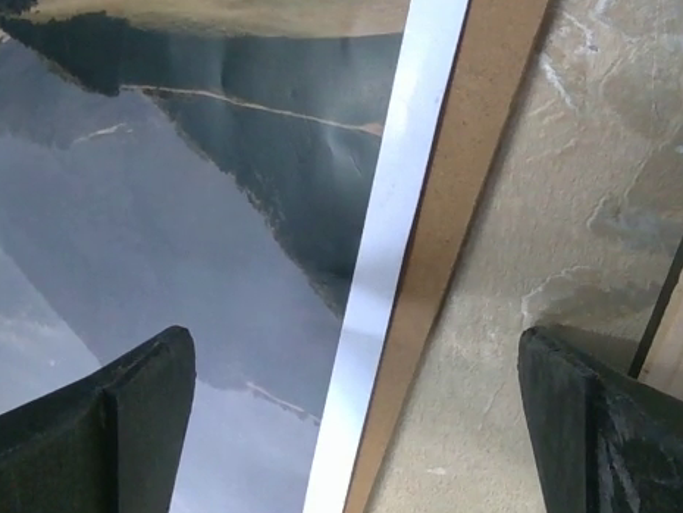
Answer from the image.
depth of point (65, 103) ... 19.5 cm.
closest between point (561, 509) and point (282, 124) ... Point (561, 509).
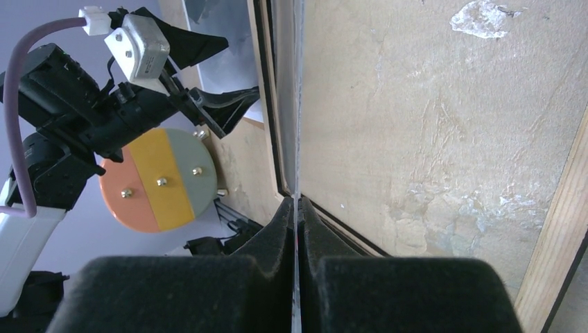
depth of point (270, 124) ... 41.0 cm.
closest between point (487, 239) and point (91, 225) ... Point (487, 239).
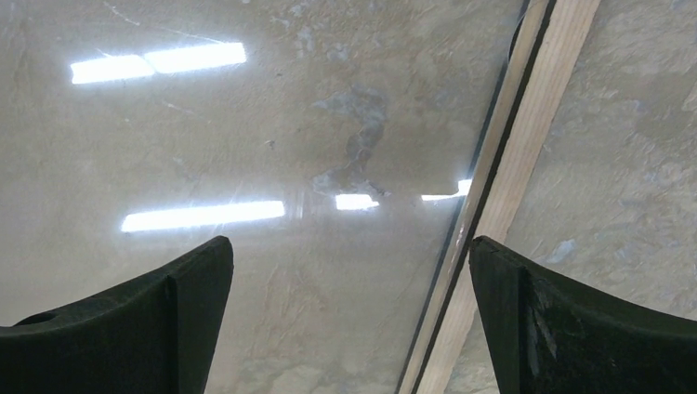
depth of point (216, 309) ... 13.2 cm.
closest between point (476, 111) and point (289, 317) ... Point (476, 111).
